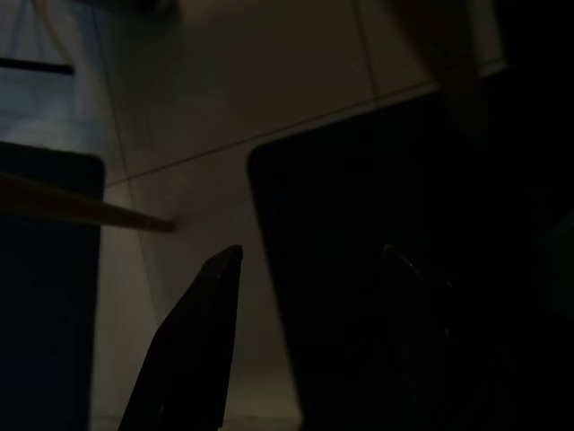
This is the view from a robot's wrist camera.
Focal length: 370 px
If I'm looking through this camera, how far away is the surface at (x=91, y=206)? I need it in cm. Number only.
53.8
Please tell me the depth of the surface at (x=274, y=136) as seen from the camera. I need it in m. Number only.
0.677
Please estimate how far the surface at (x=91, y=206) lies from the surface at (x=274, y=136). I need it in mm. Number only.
328
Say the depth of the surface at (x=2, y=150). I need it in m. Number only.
0.929
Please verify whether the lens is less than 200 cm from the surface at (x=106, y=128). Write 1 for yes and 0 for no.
1
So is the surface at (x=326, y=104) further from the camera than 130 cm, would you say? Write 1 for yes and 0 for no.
0
